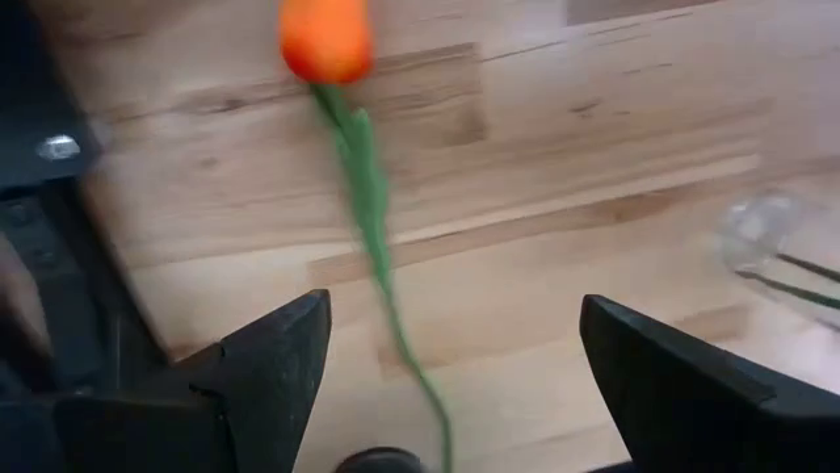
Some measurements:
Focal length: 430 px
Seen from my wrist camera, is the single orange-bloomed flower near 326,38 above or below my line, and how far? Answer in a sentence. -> In the tool frame, the up-or-down offset from the tool line to the single orange-bloomed flower near 326,38 is 7.0 centimetres up.
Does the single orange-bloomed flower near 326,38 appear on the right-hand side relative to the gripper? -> Nope.
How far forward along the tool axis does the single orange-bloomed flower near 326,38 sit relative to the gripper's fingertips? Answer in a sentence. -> For the fingertips to be even with the single orange-bloomed flower near 326,38, the arm must advance 6.0 centimetres.
